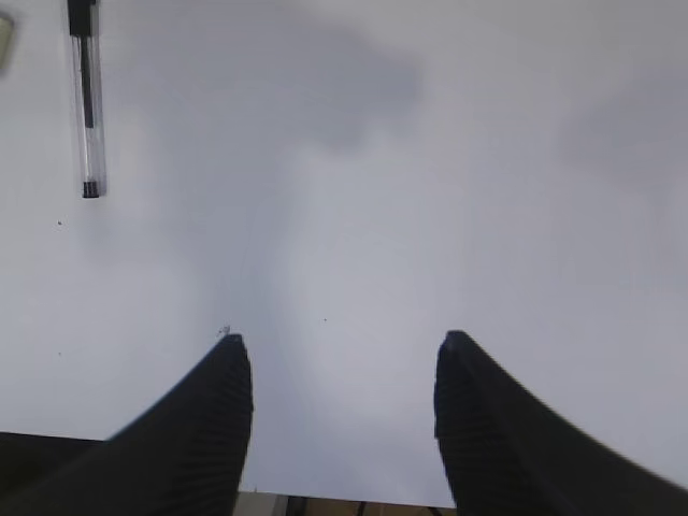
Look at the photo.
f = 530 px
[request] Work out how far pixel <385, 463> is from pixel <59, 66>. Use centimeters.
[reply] 28.6 cm.
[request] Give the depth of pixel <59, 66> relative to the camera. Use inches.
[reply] 11.0 in.
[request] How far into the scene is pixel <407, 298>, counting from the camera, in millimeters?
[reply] 302 mm.
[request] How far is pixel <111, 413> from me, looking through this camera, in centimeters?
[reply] 30.7 cm.
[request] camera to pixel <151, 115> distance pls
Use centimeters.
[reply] 28.4 cm.
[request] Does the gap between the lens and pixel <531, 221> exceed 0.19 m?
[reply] Yes.
